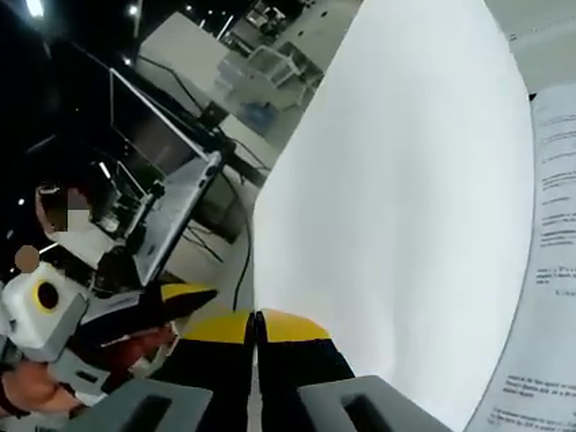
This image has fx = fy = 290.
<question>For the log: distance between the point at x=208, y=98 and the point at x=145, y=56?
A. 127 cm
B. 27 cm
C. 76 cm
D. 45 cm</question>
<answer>A. 127 cm</answer>
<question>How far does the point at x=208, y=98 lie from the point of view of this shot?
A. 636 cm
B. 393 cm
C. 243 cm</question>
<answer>B. 393 cm</answer>
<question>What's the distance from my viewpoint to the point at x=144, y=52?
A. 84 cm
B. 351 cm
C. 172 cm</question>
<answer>B. 351 cm</answer>
